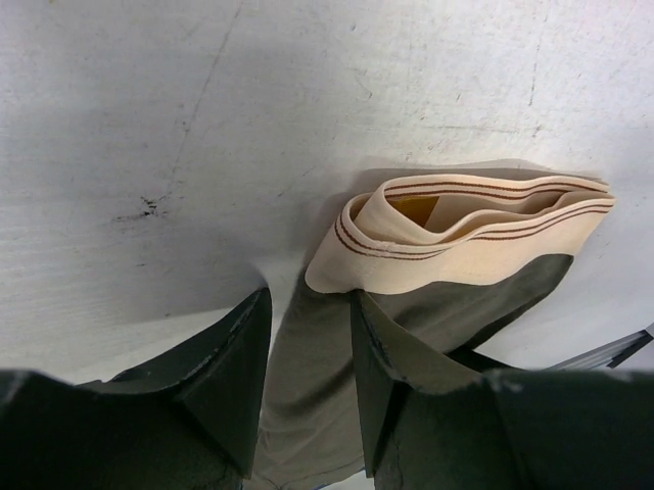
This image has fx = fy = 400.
pixel 295,166 range from camera: 11 centimeters
the tan waistband @ 460,260 depth from viewpoint: 17 centimeters
distance camera to pixel 644,209: 26 centimeters
3D dist the tan waistband @ 460,260 to pixel 114,19: 15 centimeters
distance from camera to pixel 84,293: 11 centimeters
farther item, pixel 126,127 vs pixel 290,427: pixel 290,427
Euclidean pixel 110,272–pixel 295,166: 6 centimeters
pixel 114,19 camera range: 7 centimeters
